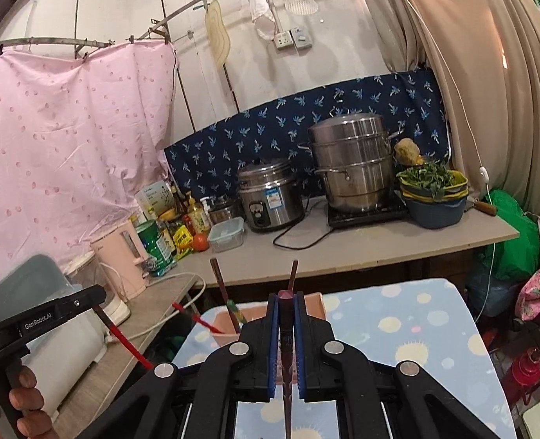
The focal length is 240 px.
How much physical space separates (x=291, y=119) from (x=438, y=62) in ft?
2.405

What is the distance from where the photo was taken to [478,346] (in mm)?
261

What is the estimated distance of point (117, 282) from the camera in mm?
693

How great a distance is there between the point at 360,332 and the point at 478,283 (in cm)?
68.4

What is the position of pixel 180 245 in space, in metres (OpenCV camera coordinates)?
(-0.408, 0.110, 1.045)

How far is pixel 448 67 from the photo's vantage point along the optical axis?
25.50 inches

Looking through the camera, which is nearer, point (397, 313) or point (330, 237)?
point (397, 313)

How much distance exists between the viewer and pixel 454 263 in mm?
647

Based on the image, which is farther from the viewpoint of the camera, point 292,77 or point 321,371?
point 292,77

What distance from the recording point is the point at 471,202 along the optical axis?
2.223 ft

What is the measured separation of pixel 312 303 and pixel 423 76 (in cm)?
109.7

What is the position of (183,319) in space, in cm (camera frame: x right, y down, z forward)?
(-31.8, 35.4, 78.4)

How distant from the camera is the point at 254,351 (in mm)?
75

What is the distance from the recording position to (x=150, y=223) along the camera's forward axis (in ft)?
2.870

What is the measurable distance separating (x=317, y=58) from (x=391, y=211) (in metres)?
0.853

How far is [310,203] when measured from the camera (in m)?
1.191

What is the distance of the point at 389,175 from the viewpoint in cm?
74.4

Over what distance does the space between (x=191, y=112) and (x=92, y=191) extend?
2.371 feet

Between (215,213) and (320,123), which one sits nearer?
(320,123)

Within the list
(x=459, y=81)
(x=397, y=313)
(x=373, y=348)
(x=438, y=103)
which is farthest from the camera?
(x=438, y=103)

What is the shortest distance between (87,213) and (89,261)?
0.292 m

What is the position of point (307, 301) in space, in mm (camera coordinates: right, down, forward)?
(59, 131, 371)

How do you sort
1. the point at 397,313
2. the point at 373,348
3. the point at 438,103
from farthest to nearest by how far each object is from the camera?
the point at 438,103, the point at 397,313, the point at 373,348
